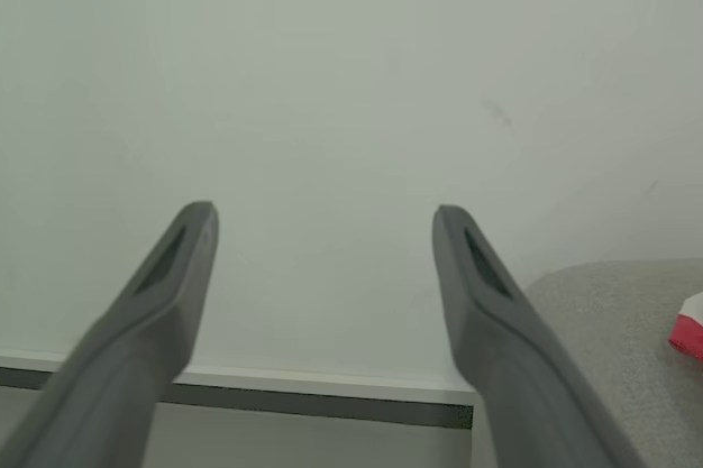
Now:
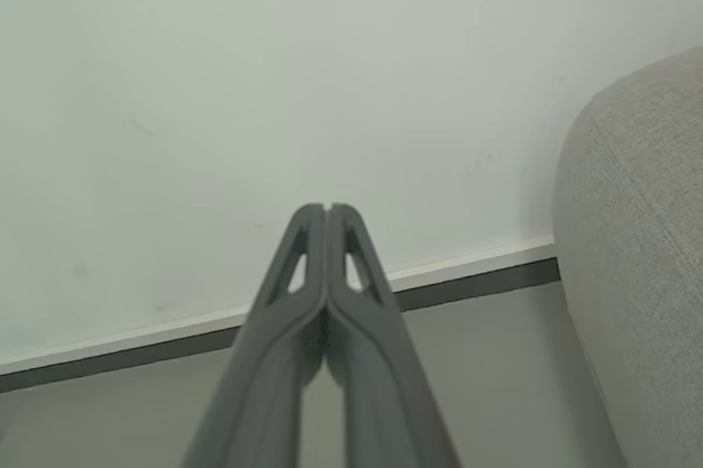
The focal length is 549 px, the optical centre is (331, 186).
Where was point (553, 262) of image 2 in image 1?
[467, 410]
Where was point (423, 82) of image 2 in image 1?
[400, 207]
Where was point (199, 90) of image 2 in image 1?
[192, 147]
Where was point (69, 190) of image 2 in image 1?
[30, 196]
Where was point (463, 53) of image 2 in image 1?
[442, 194]
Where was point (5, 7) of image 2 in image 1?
[39, 13]
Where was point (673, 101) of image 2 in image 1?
[612, 308]
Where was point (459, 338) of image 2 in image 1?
[360, 459]
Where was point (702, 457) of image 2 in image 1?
out of view
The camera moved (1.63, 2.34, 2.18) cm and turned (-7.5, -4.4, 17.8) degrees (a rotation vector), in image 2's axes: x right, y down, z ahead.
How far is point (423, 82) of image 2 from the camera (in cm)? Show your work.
Match in image 1: (400, 207)
Lens distortion: small
Corrected for the turn = (400, 207) rotated by (7.5, 4.4, -17.8) degrees = (435, 107)
Disparity in y = 107 - 82 = 25 px
Pixels from centre = 107 - 186 = -79 px
Depth = (focal length * move down - pixels from centre * move ahead) / disparity = (549 * 2.34 - (-79) * 2.18) / 25 = (1284.66 - (-172.22)) / 25 = 1456.88 / 25 = 58.3 cm
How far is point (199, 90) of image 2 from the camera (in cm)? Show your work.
Match in image 1: (192, 147)
Lens distortion: small
Corrected for the turn = (192, 147) rotated by (7.5, 4.4, -17.8) degrees = (218, 114)
Disparity in y = 114 - 90 = 24 px
Pixels from centre = 114 - 186 = -72 px
Depth = (focal length * move down - pixels from centre * move ahead) / disparity = (549 * 2.34 - (-72) * 2.18) / 24 = (1284.66 - (-156.96)) / 24 = 1441.62 / 24 = 60.1 cm
